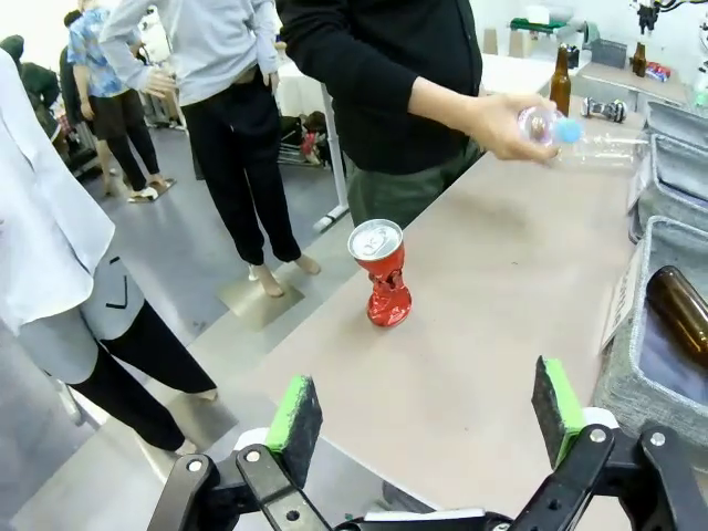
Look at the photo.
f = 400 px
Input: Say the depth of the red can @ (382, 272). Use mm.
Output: approximately 371 mm
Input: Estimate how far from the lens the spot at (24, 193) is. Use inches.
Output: approximately 23.8 in
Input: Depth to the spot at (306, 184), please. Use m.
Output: approximately 2.643 m
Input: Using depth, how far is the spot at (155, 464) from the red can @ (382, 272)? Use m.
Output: approximately 1.340 m
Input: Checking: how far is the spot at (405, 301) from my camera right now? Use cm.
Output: approximately 43.9 cm
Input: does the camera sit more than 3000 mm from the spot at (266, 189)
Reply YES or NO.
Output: NO
